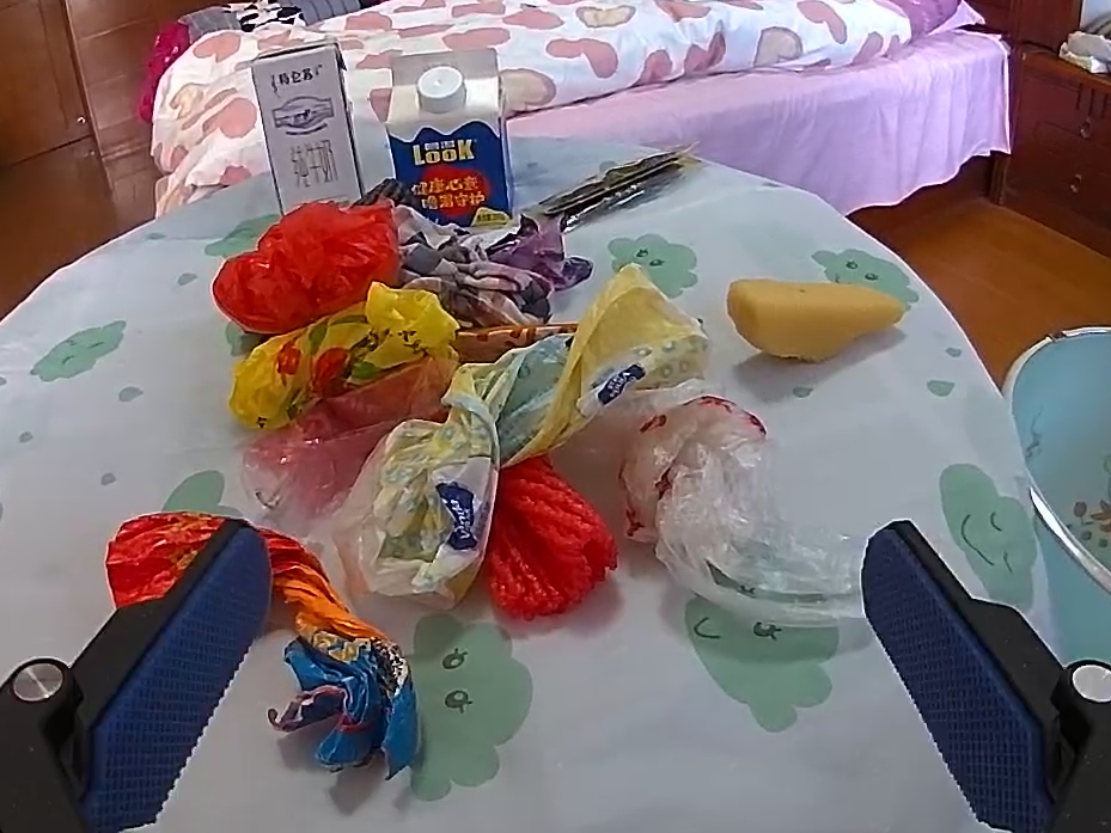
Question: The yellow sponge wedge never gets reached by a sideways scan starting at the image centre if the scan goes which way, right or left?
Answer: left

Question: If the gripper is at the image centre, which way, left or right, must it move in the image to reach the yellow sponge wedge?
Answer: right

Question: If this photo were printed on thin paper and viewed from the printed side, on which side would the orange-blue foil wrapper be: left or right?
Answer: left

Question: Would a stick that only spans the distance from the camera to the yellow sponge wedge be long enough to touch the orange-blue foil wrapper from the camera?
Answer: yes

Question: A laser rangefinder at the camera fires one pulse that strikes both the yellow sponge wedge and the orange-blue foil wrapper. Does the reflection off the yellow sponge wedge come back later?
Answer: yes

